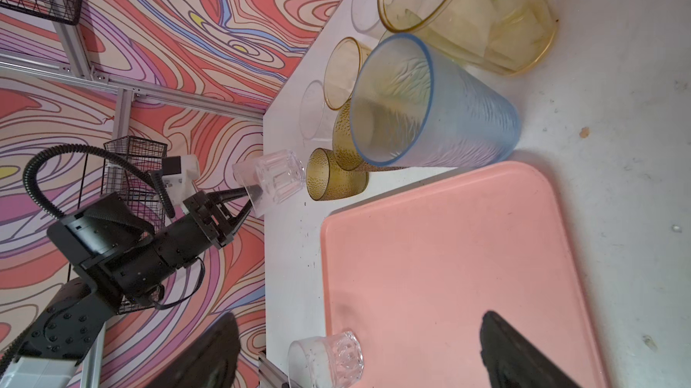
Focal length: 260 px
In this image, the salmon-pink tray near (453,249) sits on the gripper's right.
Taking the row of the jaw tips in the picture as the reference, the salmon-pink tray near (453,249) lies above it.
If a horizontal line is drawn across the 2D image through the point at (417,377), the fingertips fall above it.
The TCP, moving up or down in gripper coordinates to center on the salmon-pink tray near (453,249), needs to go 10 cm down.
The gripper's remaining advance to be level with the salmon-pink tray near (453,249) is 16 cm.
